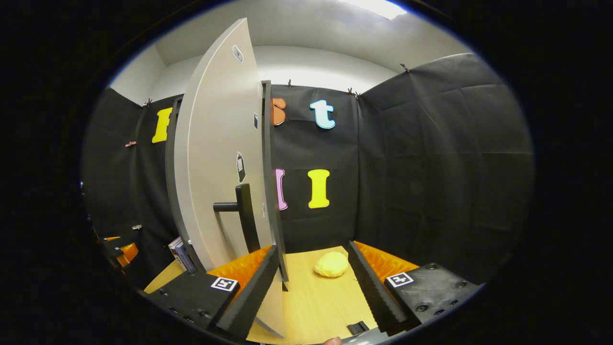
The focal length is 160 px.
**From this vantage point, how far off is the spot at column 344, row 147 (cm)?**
About 99.4 cm.

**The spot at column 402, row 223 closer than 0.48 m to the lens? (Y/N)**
N

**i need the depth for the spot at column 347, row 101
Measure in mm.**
Depth: 1025 mm.

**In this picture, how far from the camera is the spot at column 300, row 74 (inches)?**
Roughly 42.5 in.

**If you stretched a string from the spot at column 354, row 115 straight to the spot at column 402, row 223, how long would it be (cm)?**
88.4 cm or so.

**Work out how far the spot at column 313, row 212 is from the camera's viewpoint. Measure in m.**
Its depth is about 0.941 m.

